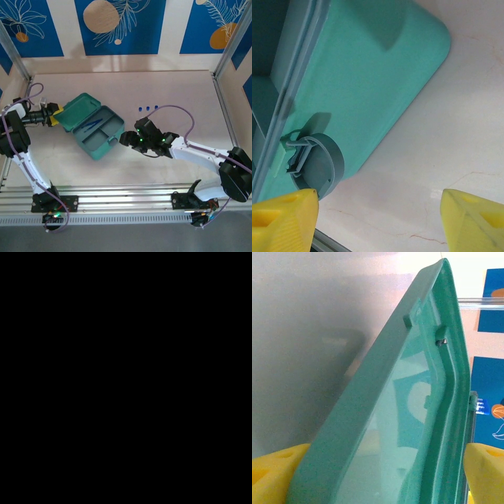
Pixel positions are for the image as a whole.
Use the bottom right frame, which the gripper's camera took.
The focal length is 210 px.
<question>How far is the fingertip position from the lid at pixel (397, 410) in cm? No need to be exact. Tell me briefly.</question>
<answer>About 6 cm from the lid at pixel (397, 410).</answer>
